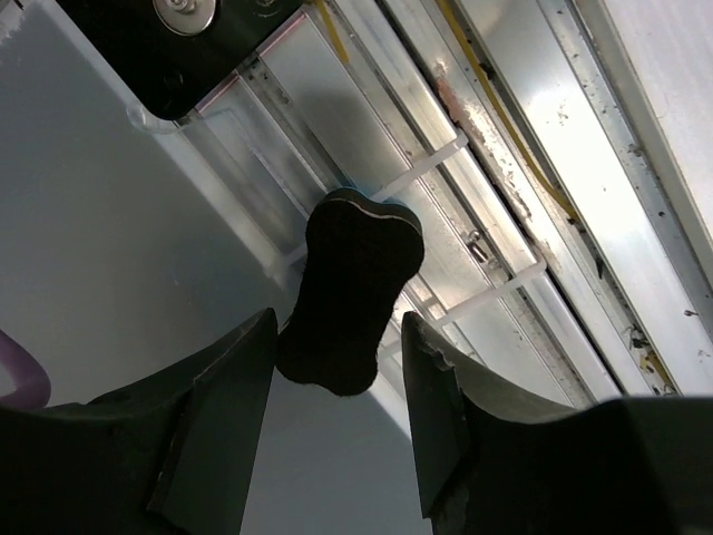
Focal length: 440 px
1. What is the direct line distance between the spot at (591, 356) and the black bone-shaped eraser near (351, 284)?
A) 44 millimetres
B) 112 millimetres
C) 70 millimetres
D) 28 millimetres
B
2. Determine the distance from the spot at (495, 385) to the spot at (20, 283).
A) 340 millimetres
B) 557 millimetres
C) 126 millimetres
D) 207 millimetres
D
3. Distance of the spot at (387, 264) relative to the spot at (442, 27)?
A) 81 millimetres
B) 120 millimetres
A
